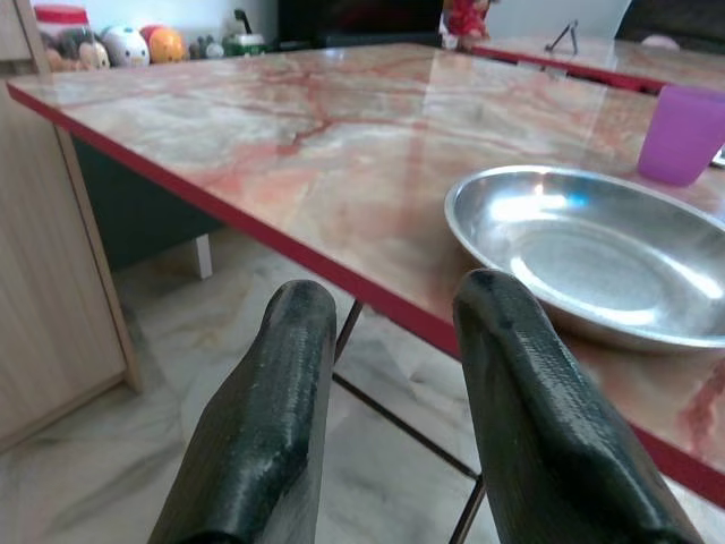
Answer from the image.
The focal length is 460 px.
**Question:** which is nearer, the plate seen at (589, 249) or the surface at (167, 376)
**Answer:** the plate seen at (589, 249)

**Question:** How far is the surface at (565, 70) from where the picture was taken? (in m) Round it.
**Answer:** 1.14 metres

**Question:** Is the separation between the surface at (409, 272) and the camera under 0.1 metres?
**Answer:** no

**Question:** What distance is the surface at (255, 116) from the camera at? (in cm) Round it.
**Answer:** 51 centimetres

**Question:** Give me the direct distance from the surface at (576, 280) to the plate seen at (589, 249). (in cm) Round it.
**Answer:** 4 centimetres

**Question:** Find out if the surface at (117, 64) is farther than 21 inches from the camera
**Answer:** yes

